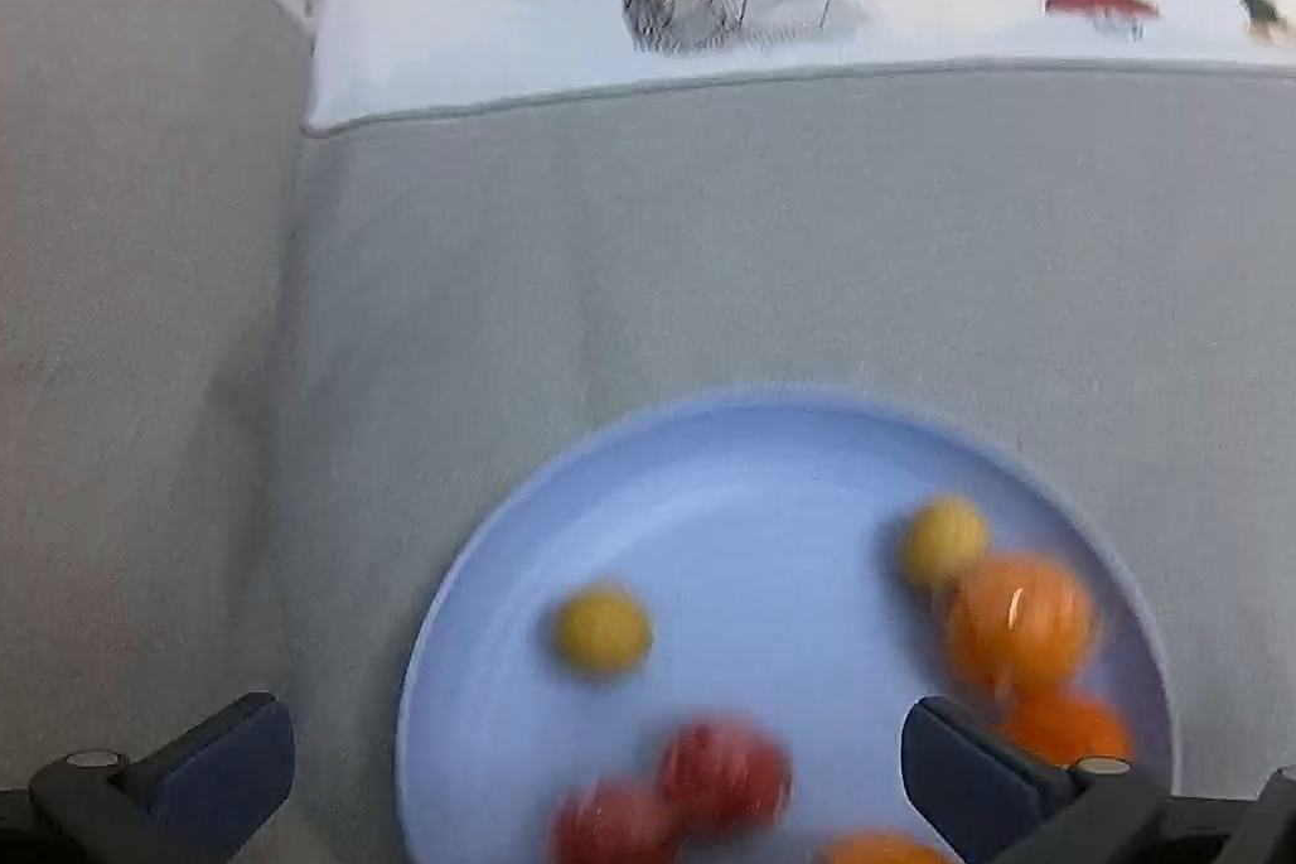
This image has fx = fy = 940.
[request] From this photo, how wide is the yellow fruit?
[reply] Approx. 3cm.
[request] what is distance between the plate at (759,443) and the yellow fruit at (604,632)
[reply] Approx. 7cm.
